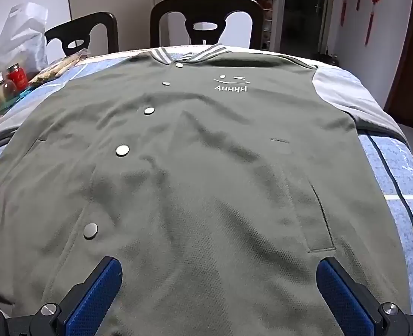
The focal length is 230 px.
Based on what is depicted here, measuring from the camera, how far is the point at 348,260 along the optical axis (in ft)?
0.469

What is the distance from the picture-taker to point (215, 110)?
0.998 ft

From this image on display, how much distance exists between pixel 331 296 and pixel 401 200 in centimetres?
19.8

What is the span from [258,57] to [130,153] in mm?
385

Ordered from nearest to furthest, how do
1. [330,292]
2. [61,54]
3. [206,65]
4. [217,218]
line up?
1. [330,292]
2. [217,218]
3. [206,65]
4. [61,54]

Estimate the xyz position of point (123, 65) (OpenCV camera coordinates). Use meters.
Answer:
(-0.201, -0.253, 0.503)

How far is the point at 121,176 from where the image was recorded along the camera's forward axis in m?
0.211

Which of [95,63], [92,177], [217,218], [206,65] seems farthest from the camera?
[95,63]

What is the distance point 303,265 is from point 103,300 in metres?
0.134

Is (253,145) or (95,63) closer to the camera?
(253,145)

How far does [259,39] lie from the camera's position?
2.175 feet

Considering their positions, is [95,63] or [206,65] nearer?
[206,65]

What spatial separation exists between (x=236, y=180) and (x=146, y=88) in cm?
25.9

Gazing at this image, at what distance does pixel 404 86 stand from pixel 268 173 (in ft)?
8.207

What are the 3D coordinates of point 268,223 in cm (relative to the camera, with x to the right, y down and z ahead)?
(4.9, 4.3, 17.5)

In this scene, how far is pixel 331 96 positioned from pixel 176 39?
1067mm

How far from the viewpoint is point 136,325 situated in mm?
118

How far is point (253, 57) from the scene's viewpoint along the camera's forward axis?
0.474 m

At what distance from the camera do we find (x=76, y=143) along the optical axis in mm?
283

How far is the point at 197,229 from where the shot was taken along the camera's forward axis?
0.161 m

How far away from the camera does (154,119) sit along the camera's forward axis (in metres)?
0.291

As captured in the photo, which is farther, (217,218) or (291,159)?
(291,159)

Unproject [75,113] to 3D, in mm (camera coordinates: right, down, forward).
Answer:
(-210, -94, 327)
